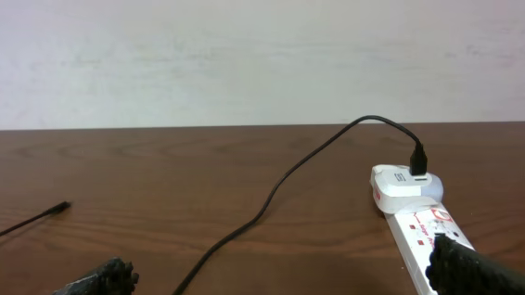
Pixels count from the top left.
### What's the depth of the white adapter located at 407,194 in this frame?
A. 31.3 cm
B. 158.2 cm
C. 53.7 cm
D. 92.1 cm
A

### Which way should the end effector shift to line up with the white adapter located at 407,194, left or right?
A. left
B. right
B

